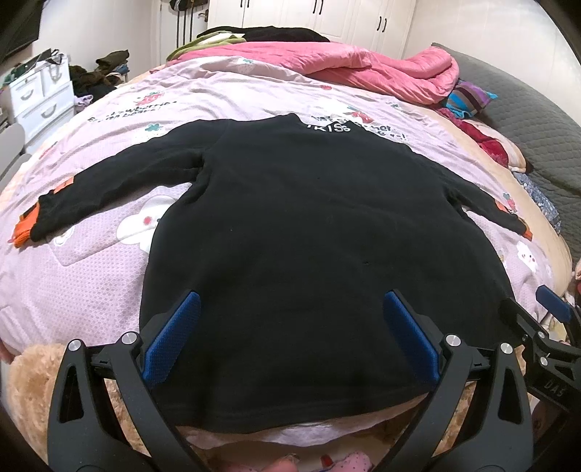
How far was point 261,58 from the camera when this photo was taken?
66.3 cm

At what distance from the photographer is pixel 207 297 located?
14.7cm

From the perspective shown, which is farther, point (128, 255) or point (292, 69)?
point (292, 69)

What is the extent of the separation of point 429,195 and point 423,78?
53.84 inches

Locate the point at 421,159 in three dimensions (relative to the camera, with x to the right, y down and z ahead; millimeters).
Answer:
(272, -148, 391)

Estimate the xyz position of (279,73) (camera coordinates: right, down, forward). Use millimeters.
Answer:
(-37, -556, 650)

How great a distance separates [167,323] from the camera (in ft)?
0.26

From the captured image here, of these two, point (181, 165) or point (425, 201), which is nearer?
point (181, 165)

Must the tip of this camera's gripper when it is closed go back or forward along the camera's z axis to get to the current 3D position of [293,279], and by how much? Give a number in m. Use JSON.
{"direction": "forward", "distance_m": 0.040}

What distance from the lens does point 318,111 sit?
1.579 feet

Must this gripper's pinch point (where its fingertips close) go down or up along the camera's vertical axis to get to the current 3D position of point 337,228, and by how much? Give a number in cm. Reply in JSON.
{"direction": "up", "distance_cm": 3.7}

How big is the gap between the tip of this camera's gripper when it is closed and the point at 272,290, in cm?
3.5

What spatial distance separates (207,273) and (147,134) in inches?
12.78

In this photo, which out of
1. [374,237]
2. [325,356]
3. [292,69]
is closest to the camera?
[325,356]

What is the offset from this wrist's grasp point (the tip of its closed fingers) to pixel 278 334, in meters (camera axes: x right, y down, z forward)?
(-0.008, 0.036, 0.012)

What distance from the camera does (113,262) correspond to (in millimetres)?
157

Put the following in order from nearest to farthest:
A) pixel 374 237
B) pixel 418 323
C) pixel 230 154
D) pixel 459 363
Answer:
pixel 459 363 → pixel 418 323 → pixel 374 237 → pixel 230 154

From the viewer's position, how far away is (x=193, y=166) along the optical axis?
247mm

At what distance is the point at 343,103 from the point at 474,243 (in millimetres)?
533

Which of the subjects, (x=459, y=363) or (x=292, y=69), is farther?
(x=292, y=69)

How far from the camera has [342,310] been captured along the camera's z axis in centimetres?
16.1

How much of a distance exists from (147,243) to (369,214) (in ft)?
0.77

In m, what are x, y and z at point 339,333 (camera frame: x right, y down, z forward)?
(0.036, 0.075, 0.149)

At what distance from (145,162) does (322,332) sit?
28.0cm

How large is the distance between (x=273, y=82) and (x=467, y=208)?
27.10 inches

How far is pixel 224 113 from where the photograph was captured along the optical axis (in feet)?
1.29

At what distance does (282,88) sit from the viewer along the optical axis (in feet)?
1.82
